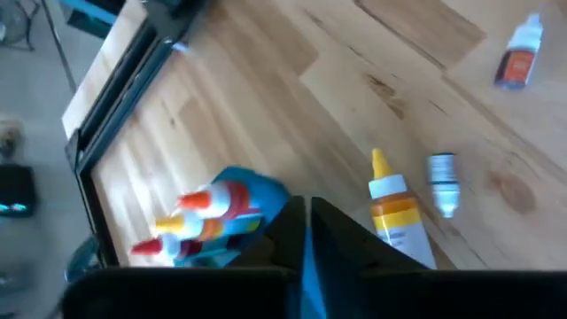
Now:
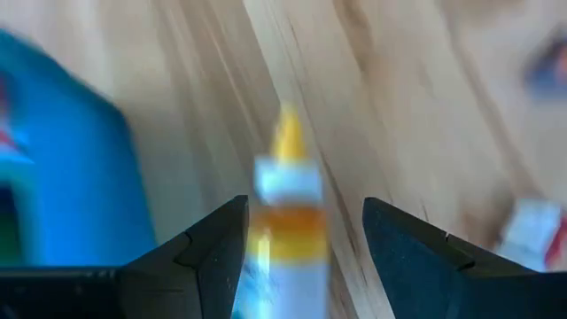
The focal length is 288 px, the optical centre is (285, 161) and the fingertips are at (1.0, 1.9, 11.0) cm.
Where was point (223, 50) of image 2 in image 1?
[320, 132]
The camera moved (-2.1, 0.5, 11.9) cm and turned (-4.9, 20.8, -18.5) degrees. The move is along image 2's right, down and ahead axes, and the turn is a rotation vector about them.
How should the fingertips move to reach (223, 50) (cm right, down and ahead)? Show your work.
In image 1: (320, 132)
Lens distortion: small
Without the rotation = (320, 132) rotated by (4.9, -20.8, 18.5) degrees = (227, 102)
Parallax in y = 102 - 50 = 52 px
Pixels from centre = 102 - 161 = -59 px
Depth = (focal length * move down - pixels from centre * move ahead) / parallax = (288 * 0.5 - (-59) * 11.9) / 52 = (144 - (-702.1)) / 52 = 846.1 / 52 = 16.3 cm
Right of the camera = (x - centre x) * depth / focal length = (223 - 285) * 16.3 / 288 = -3.5 cm
Down from the camera = (y - centre y) * depth / focal length = (50 - 161) * 16.3 / 288 = -6.3 cm
From the fingertips = (right, down, depth) - fingertips = (-3.5, -6.3, 16.3) - (1.0, 1.9, 11.0) = (-4.5, -8.2, 5.3) cm
Between the fingers? no
